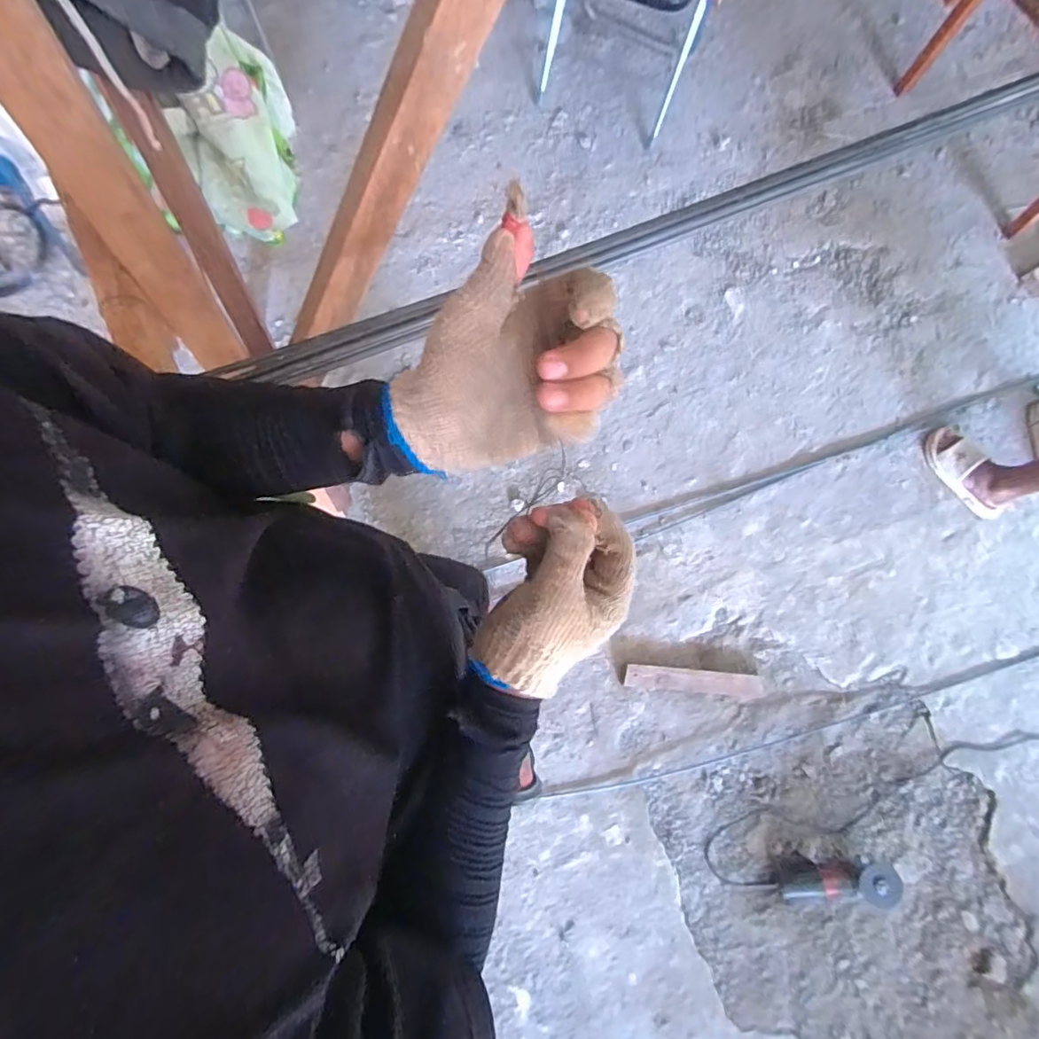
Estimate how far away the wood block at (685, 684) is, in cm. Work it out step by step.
Opposite edges: (623, 675), (765, 690)
Actual span: about 37.0 cm
Span in pixels = sqrt((765 - 623)^2 + (690 - 675)^2) = 143 px
Focal length: about 530 px
Distance = focal length * actual span / span in pixels = 530 * 37.0 / 143 = 137.1 cm
